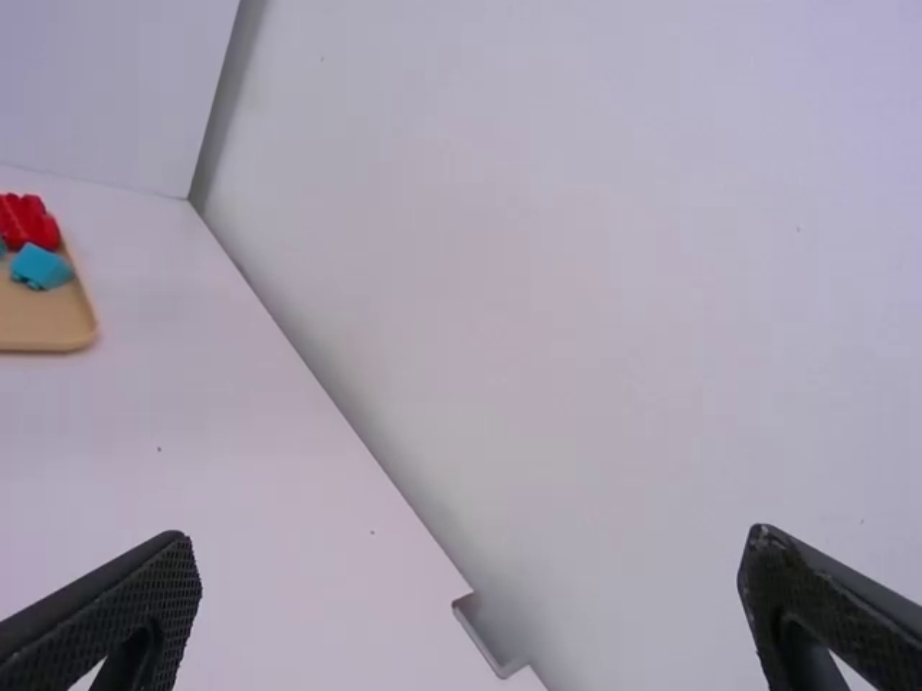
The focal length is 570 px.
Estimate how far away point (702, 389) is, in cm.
35.6
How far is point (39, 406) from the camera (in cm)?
40.5
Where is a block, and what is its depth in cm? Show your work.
Location: (36, 267)
Opposite edges: (34, 290), (49, 253)
Size in the image = √((49 - 34)² + (290 - 253)²) = 40 px
Physical size ≈ 3.6 cm
Depth = focal length · physical size / size in the image = 570 · 3.6 / 40 = 51.3 cm
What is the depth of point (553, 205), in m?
0.434
